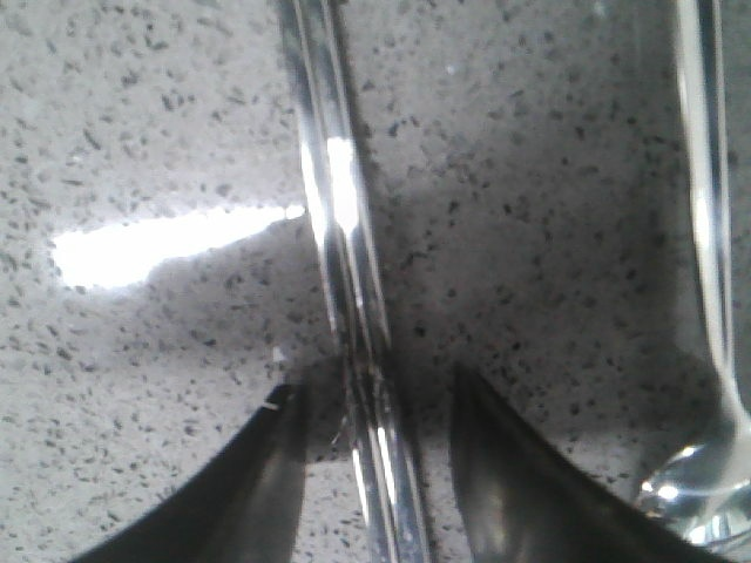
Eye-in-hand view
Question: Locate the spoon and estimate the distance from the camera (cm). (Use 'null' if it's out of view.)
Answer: (x=710, y=294), 12 centimeters

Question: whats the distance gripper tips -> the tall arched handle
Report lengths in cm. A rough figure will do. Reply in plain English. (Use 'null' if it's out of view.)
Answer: null

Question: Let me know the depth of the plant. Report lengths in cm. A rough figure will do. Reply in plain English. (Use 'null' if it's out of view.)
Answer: null

